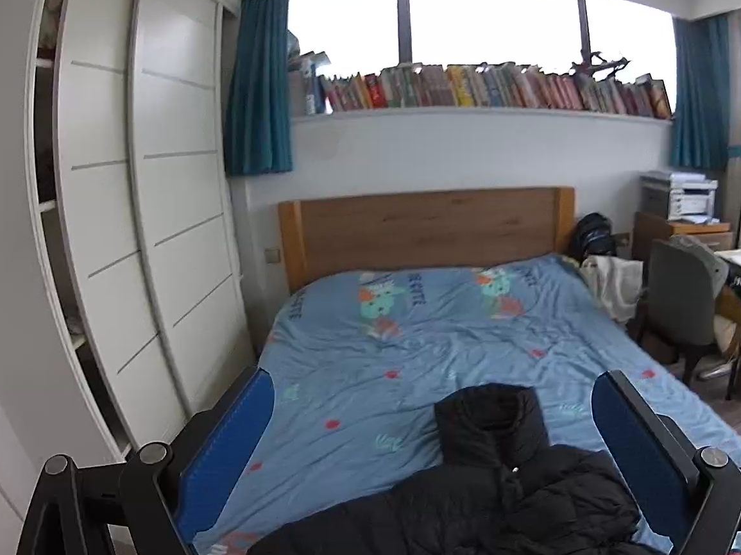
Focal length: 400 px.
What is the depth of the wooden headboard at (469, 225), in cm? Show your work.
True span ≈ 155.8 cm
Endpoints: (282, 247), (573, 214)
Span in the image = √((573 − 282)² + (247 − 214)²) = 293 px
Distance = focal length × true span ÷ span in the image = 400 × 155.8 ÷ 293 = 212.7 cm
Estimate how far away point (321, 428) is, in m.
1.023
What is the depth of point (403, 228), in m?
2.010
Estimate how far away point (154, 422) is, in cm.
100.4
